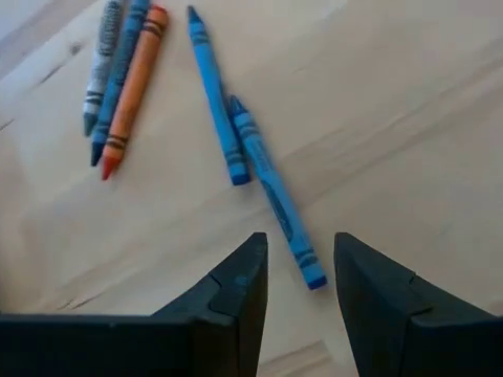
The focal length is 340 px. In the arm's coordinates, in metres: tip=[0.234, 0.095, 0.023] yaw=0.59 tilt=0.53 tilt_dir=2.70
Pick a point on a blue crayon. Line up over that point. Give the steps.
Blue crayon: pixel (286, 211)
Going straight down, the gripper lands at: (321, 244)
Error right in the image ≈ -0.014 m
Error up in the image ≈ 0.014 m
Image right, in the arm's axes = (cos(yaw), sin(yaw)) = (cos(0.59), sin(0.59)) = (0.831, 0.556)
Image up, in the arm's axes = (-sin(yaw), cos(yaw)) = (-0.556, 0.831)
Move = error right × image right + error up × image up = -0.014 × (0.831, 0.556) + 0.014 × (-0.556, 0.831) = (-0.019, 0.004) m
New position = tip + move = (0.234, 0.095) + (-0.019, 0.004) = (0.215, 0.099) m
Distance to move = √((-0.019)² + 0.004²) = 0.019 m
Lined up to begin with (within 0.02 m)? 0.019 < 0.02, so yes
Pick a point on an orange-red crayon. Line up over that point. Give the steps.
Orange-red crayon: pixel (156, 22)
Going straight down, the gripper lands at: (321, 244)
Error right in the image ≈ -0.079 m
Error up in the image ≈ 0.108 m
Image right, in the arm's axes = (cos(yaw), sin(yaw)) = (cos(0.59), sin(0.59)) = (0.831, 0.556)
Image up, in the arm's axes = (-sin(yaw), cos(yaw)) = (-0.556, 0.831)
Move = error right × image right + error up × image up = -0.079 × (0.831, 0.556) + 0.108 × (-0.556, 0.831) = (-0.126, 0.046) m
New position = tip + move = (0.234, 0.095) + (-0.126, 0.046) = (0.108, 0.141) m
Distance to move = √((-0.126)² + 0.046²) = 0.134 m
Lined up to begin with (within 0.02 m)? 0.134 ≥ 0.02, so no
